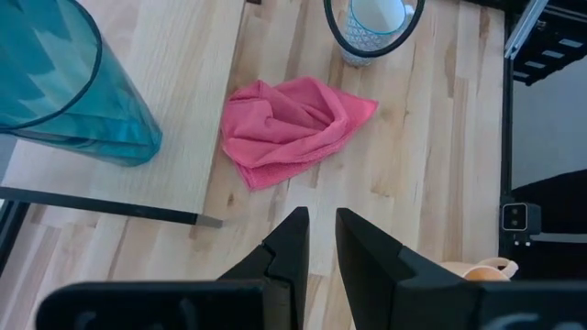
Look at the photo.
The sideways and vertical offset from the gripper's axis to the teal tumbler is 0.134 m to the left and 0.030 m up.
Right now, the pink cloth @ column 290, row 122 is 0.378 m from the gripper tips.
